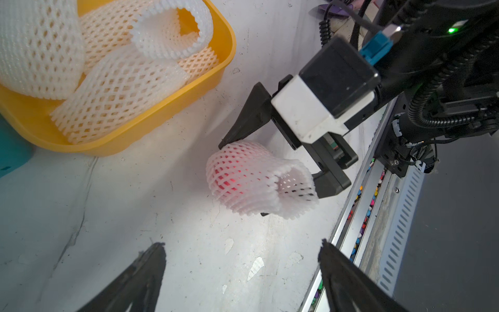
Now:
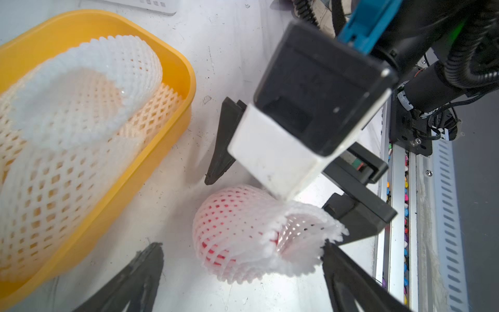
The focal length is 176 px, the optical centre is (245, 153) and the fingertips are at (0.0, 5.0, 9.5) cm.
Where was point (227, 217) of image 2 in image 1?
[242, 158]
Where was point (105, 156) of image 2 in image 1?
[166, 76]
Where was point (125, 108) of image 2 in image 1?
[198, 44]
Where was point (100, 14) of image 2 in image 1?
out of view
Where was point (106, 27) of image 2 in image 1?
out of view
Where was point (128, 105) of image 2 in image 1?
[200, 42]
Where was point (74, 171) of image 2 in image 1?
[145, 78]
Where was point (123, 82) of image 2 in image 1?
[202, 26]
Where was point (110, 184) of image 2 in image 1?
[160, 99]
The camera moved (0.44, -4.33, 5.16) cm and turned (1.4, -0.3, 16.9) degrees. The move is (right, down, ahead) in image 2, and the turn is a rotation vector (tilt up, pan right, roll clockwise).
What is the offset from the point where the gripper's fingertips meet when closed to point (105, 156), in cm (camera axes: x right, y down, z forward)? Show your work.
Match in image 1: (166, 76)
Lens distortion: small, but non-square pixels can throw off triangulation
Depth by eye ≈ 12.3 cm
Right of the camera = (x − centre x) × depth / focal length = (105 − 245) × 12.3 / 176 = -9.8 cm
Down from the camera = (y − centre y) × depth / focal length = (156 − 153) × 12.3 / 176 = 0.2 cm
Offset = (right, down, depth) − fingertips = (-9.8, 0.2, 12.3) − (0.0, 5.0, 9.5) = (-9.8, -4.8, 2.8) cm
If I closed now, would that point be between the fingertips? no
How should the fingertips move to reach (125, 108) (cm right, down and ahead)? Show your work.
Match in image 1: (198, 44)
Lens distortion: small
With the camera's turn undone = (198, 44) rotated by (-1.4, 0.3, -16.9) degrees = (171, 68)
Disparity in x = 171 − 125 = 46 px
Pixels from centre = 171 − 245 = -74 px
Depth = (focal length × move right − pixels from centre × move ahead) / disparity = (176 × 0.44 − (-74) × 5.16) / 46 = (77.44 − (-381.84)) / 46 = 459.28 / 46 = 10.0 cm
Right of the camera ≈ -6.8 cm
Down from the camera ≈ -2.4 cm
Offset = (right, down, depth) − fingertips = (-6.8, -2.4, 10.0) − (0.0, 5.0, 9.5) = (-6.8, -7.4, 0.5) cm
If I closed now, would that point be between the fingertips? no
